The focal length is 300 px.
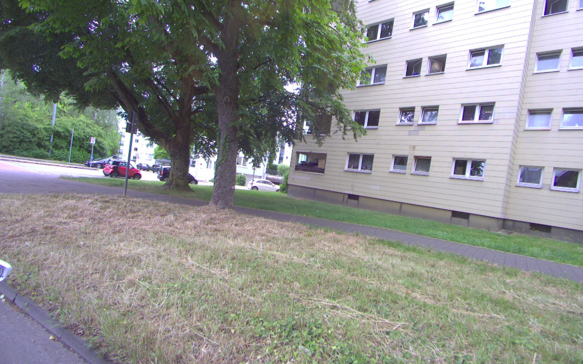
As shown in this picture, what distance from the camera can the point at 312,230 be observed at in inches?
291

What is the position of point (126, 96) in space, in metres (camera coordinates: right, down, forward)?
(-7.55, -4.12, 13.62)

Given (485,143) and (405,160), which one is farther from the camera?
(405,160)

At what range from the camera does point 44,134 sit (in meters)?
34.9

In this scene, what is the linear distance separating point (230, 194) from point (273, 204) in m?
7.06

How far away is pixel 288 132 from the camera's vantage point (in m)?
16.1

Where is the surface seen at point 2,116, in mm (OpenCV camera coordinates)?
(-32146, -7853, 33135)

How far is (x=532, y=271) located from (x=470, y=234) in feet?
18.8

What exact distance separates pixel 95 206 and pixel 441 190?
1486 cm

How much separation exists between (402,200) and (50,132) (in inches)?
1590

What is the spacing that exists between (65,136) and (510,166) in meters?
45.3

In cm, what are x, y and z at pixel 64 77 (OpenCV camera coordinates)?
(-1076, -511, 1413)

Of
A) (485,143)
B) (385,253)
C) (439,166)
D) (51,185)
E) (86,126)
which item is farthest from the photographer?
(86,126)

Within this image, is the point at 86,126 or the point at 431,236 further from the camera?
the point at 86,126

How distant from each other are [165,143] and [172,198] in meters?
4.08

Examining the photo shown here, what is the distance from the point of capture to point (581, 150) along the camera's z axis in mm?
13069

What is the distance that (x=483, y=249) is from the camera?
8.43 metres

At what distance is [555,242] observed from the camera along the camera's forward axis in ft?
39.0

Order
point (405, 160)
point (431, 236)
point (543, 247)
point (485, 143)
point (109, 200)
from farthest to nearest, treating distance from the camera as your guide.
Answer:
point (405, 160) > point (485, 143) > point (543, 247) > point (431, 236) > point (109, 200)

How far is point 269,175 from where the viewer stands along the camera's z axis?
48.9 m

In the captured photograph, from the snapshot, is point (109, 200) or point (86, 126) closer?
point (109, 200)

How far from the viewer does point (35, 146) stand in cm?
3478

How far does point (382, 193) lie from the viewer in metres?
17.5
